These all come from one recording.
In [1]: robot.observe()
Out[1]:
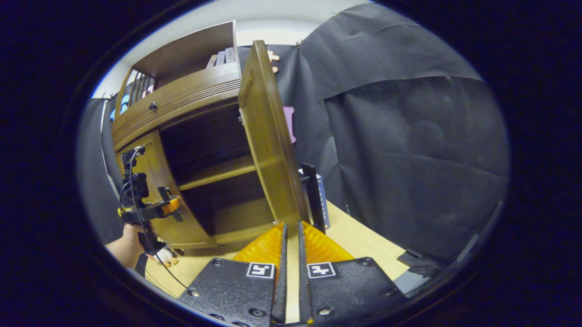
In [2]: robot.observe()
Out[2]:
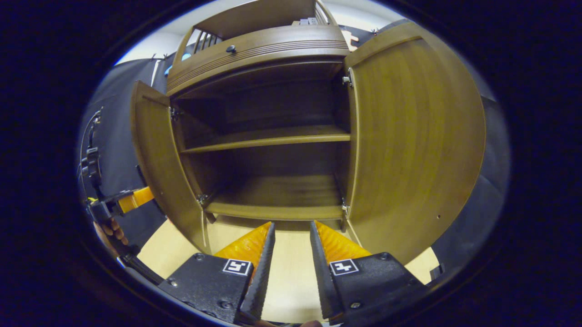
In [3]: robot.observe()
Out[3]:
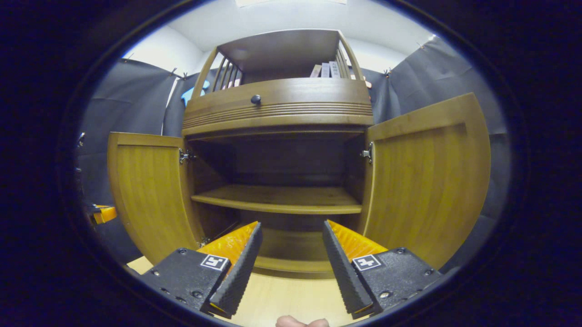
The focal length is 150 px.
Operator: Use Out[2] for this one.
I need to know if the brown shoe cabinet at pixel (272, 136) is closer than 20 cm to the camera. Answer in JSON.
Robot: {"value": false}
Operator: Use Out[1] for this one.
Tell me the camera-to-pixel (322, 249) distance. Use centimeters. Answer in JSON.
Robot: {"value_cm": 8.5}
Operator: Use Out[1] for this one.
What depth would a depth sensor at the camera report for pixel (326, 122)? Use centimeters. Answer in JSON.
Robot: {"value_cm": 106.3}
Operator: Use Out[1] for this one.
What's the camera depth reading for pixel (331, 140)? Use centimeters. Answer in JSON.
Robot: {"value_cm": 108.8}
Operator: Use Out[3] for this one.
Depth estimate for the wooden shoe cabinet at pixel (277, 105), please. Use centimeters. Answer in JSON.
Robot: {"value_cm": 31.6}
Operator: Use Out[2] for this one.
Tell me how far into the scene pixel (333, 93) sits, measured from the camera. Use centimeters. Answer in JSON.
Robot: {"value_cm": 45.8}
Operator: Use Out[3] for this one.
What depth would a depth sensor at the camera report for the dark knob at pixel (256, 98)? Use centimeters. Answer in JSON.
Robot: {"value_cm": 31.2}
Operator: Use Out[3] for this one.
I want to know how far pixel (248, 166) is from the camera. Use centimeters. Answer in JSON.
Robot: {"value_cm": 63.3}
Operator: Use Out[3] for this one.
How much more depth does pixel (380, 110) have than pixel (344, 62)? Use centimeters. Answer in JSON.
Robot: {"value_cm": 44.5}
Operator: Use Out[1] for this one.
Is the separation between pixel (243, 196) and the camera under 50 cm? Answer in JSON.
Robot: {"value": false}
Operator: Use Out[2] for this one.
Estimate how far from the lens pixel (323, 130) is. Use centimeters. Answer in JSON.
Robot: {"value_cm": 39.9}
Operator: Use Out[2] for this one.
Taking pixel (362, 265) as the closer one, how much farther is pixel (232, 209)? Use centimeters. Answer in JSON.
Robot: {"value_cm": 46.5}
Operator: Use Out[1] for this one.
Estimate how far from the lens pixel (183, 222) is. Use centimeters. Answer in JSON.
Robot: {"value_cm": 38.7}
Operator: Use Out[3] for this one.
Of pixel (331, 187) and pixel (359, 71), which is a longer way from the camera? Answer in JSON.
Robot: {"value": "pixel (331, 187)"}
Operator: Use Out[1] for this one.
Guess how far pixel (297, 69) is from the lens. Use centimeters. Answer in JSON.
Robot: {"value_cm": 97.5}
